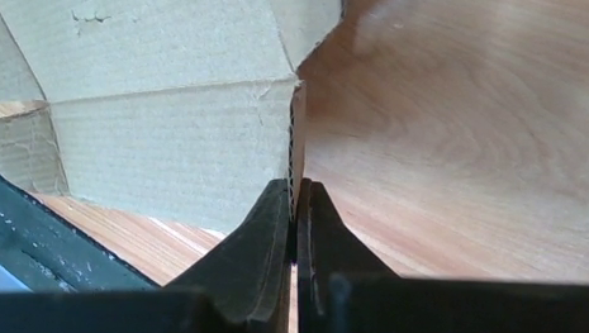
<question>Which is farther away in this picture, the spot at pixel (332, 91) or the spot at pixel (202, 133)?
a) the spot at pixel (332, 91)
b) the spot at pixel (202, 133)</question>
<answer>b)</answer>
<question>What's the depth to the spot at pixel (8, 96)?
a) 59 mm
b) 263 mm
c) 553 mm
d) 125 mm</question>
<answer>b)</answer>
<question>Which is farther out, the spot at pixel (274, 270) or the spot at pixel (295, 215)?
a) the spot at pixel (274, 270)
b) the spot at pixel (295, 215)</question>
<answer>b)</answer>
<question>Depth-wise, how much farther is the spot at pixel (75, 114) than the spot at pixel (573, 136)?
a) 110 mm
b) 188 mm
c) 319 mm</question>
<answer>a)</answer>
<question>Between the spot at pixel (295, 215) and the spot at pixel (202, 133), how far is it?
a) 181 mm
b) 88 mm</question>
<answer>b)</answer>
